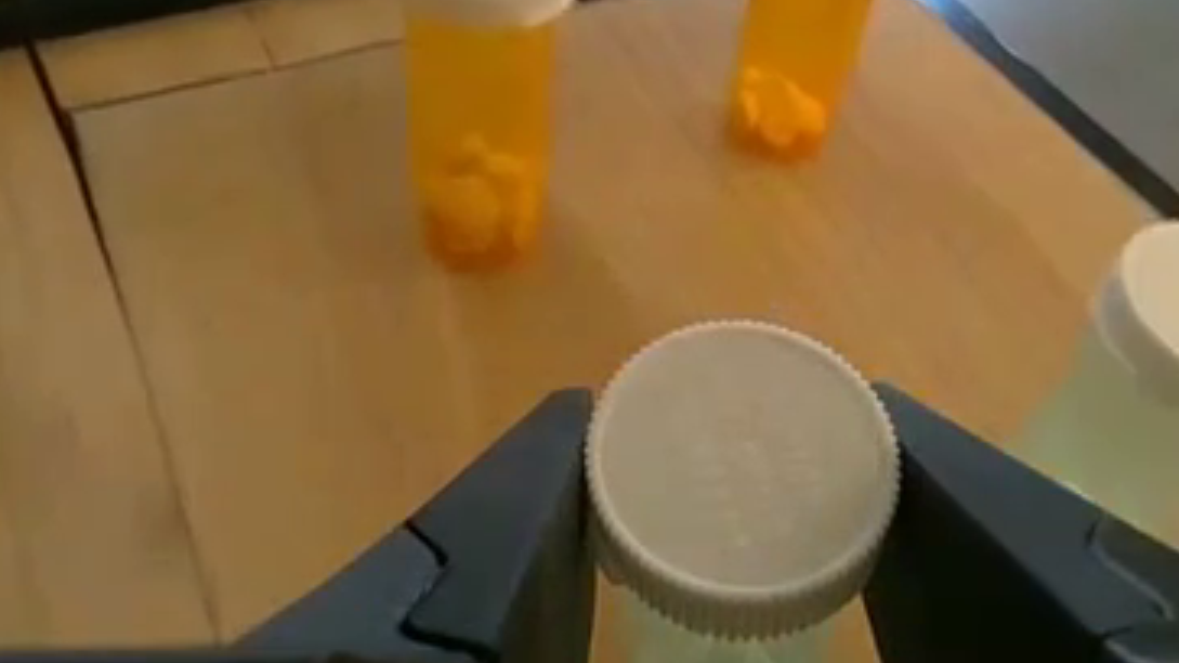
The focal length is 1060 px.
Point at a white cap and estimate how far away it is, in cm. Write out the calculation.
Pixel: (738, 440)
Edge pixels: (742, 323), (742, 635)
Size in pixels = 635 - 323 = 312 px
True size ~ 2.7 cm
Distance = focal length * true size / size in pixels = 1060 * 2.7 / 312 = 9.2 cm
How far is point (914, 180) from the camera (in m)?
0.22
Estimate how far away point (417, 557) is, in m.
0.07
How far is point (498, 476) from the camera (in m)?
0.08
